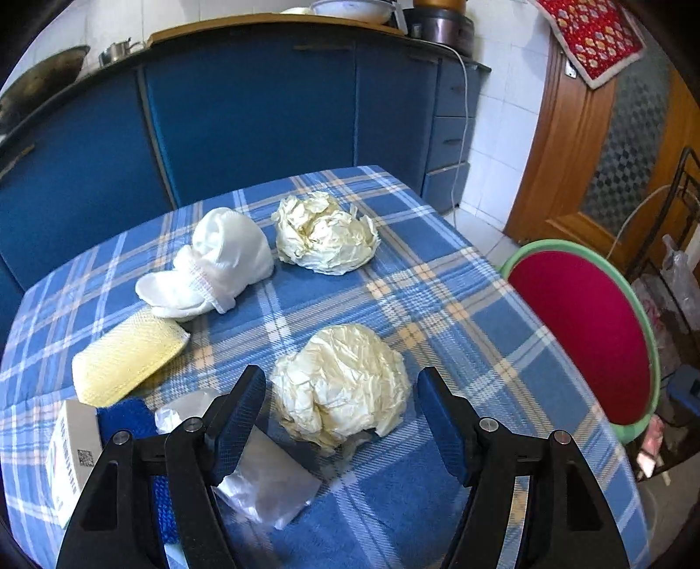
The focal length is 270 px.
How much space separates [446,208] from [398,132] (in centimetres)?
56.9

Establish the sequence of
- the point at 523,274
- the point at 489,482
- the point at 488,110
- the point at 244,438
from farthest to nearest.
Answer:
the point at 488,110 → the point at 523,274 → the point at 244,438 → the point at 489,482

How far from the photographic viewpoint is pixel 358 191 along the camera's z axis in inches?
9.64

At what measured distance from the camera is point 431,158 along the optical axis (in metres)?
0.836

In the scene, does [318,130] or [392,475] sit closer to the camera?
[392,475]

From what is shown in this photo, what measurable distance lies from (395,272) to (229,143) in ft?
1.356

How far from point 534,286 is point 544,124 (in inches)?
36.13

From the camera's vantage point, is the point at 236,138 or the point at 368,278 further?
the point at 236,138

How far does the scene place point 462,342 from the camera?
13.7cm

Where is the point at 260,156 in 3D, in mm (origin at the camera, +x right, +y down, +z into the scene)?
(-163, -275, 452)

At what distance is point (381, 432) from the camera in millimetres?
91

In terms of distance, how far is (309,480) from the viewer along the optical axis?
0.084 m

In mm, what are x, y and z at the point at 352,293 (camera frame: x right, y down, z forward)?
(5, -3, 160)

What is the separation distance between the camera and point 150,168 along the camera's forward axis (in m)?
0.317

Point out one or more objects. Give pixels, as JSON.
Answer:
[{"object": "red bin", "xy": [582, 332]}]

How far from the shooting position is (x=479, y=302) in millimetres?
155

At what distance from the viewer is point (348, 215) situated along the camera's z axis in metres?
0.147

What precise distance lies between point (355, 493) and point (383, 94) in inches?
29.44
